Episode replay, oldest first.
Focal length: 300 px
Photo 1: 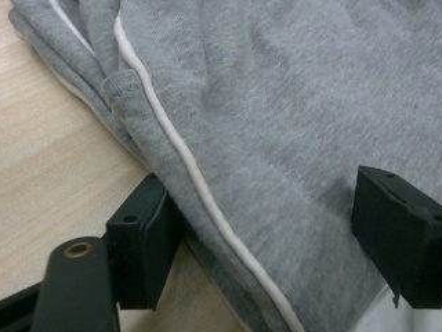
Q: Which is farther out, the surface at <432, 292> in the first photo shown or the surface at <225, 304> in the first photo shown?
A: the surface at <225, 304> in the first photo shown
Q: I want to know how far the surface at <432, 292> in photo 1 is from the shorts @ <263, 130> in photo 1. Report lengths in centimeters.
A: 6.5 centimetres
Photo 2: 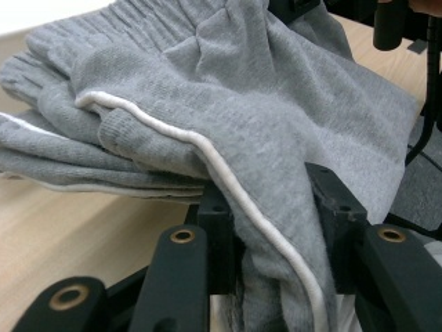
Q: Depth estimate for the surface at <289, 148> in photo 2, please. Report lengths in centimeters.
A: 9.6 centimetres
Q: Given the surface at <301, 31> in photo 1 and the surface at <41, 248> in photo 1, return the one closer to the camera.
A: the surface at <41, 248> in photo 1
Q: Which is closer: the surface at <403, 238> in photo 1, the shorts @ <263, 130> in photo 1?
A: the surface at <403, 238> in photo 1
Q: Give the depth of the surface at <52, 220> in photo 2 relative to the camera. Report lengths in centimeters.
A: 21.3 centimetres
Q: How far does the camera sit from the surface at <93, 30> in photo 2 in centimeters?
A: 14.9 centimetres
